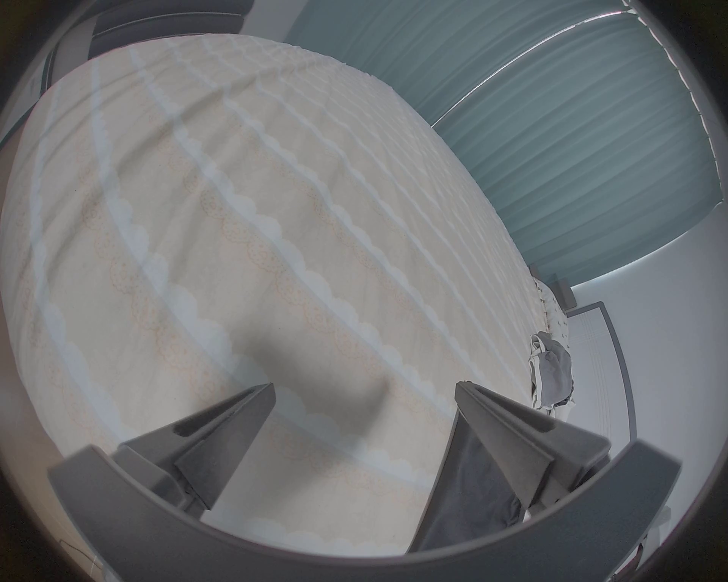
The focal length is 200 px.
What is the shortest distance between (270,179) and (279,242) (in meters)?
0.07

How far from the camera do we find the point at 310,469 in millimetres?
93

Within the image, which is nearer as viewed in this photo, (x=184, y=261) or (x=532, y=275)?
(x=184, y=261)

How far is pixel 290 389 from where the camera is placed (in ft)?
0.35

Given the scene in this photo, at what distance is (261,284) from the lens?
118mm

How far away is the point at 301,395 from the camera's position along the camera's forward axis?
0.11 m

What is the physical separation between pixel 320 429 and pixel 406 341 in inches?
4.19

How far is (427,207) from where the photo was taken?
1.027ft

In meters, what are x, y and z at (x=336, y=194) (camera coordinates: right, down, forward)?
(-0.027, -0.101, 0.190)

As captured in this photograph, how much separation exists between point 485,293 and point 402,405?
0.30 m

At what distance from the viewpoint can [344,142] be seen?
237mm

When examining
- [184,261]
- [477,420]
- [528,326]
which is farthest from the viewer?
[528,326]

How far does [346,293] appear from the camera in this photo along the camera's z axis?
0.516ft

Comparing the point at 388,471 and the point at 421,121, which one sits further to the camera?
the point at 421,121

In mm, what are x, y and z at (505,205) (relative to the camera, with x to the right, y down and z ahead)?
(1046, -634, 1182)

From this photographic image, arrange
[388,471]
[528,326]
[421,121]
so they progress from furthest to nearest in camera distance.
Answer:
[421,121] > [528,326] > [388,471]

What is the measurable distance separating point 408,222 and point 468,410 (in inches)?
9.15

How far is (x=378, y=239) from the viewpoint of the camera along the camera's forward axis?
0.20m

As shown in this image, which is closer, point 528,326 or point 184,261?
point 184,261

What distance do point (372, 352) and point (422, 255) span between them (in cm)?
15.1

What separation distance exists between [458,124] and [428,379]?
1.58m

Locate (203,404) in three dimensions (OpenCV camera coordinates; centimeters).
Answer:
(-8.3, 5.8, 7.5)

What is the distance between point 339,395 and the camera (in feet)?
0.41
